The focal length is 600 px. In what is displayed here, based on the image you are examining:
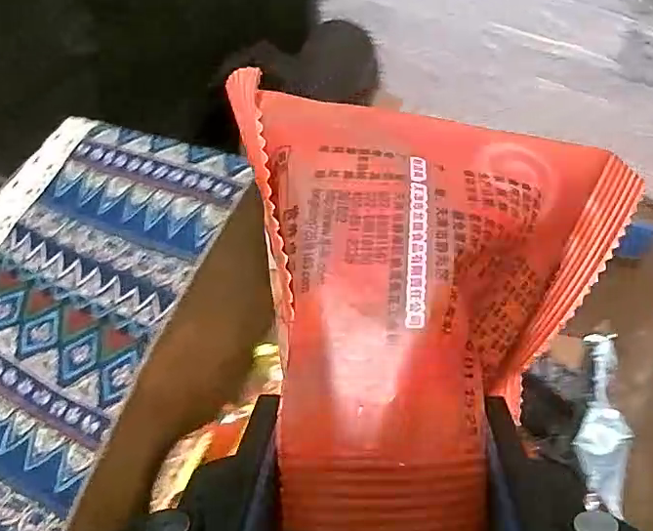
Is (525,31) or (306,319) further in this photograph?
(525,31)

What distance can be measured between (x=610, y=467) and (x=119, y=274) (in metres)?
0.346

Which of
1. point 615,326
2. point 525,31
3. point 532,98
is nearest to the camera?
point 615,326

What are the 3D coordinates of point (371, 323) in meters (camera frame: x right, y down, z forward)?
(0.008, 0.010, 0.106)

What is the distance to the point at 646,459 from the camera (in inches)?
9.22

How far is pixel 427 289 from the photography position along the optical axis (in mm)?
109

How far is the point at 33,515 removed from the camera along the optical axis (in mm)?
304

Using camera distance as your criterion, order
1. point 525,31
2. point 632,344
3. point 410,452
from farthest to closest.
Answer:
point 525,31 → point 632,344 → point 410,452

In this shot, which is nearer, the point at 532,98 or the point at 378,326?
the point at 378,326

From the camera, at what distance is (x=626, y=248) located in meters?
0.302

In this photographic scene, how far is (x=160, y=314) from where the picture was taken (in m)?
0.406

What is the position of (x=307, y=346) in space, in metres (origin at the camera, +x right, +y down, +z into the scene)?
(-0.003, 0.014, 0.106)

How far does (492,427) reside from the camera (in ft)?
0.343

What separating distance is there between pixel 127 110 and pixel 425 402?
65.6cm

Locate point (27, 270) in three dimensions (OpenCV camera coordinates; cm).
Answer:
(-23.0, 0.5, 42.0)

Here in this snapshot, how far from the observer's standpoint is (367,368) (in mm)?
103

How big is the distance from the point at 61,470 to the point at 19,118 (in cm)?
51.3

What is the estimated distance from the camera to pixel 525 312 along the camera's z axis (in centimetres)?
12.1

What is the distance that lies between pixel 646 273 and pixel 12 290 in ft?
1.398

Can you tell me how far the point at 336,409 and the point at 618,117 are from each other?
928 mm

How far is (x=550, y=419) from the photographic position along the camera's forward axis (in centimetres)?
28.4

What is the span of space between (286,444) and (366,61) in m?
0.919
